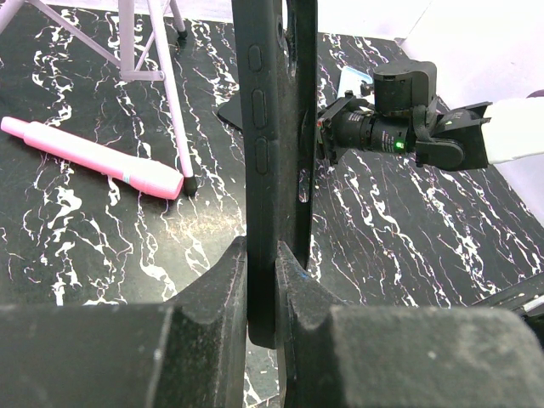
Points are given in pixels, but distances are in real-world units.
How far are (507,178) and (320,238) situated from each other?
0.55 m

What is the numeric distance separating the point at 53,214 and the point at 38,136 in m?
0.10

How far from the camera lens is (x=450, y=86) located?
866mm

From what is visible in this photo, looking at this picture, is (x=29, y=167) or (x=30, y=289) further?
(x=29, y=167)

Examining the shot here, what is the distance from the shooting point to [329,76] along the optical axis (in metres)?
0.74

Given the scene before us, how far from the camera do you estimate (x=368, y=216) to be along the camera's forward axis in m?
0.56

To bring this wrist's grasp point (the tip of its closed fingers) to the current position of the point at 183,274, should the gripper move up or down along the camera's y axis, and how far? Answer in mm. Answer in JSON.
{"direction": "down", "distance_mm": 64}

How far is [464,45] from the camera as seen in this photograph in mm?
824

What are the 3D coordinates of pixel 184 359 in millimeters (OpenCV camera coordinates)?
(-11, 21, 44)

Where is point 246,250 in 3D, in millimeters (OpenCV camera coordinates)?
(-7, 16, 125)

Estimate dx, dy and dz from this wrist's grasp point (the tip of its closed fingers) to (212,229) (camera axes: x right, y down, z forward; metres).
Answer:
(-0.071, 0.012, 0.304)

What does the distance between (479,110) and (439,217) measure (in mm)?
270

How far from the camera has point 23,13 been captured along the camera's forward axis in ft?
1.81

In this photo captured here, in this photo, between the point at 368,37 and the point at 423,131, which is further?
the point at 368,37

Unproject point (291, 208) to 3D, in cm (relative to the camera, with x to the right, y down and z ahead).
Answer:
(1.3, 0.1, 16.5)

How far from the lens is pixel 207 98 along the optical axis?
1.917 ft

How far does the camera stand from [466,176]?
0.71 meters

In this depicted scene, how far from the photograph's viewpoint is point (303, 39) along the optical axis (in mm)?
149

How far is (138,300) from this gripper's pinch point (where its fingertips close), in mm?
283

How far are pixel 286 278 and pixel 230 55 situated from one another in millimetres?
663

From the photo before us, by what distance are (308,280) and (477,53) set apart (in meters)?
0.95

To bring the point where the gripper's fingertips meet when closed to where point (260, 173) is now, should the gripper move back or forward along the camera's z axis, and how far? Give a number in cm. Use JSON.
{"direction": "back", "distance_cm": 4.0}

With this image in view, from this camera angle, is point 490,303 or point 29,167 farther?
point 490,303

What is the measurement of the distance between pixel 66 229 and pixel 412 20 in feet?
3.31

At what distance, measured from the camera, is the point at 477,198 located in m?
0.68

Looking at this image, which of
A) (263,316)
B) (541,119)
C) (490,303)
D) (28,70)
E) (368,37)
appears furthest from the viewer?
(368,37)

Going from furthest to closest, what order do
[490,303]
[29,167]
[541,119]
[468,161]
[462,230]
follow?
[462,230], [490,303], [29,167], [468,161], [541,119]
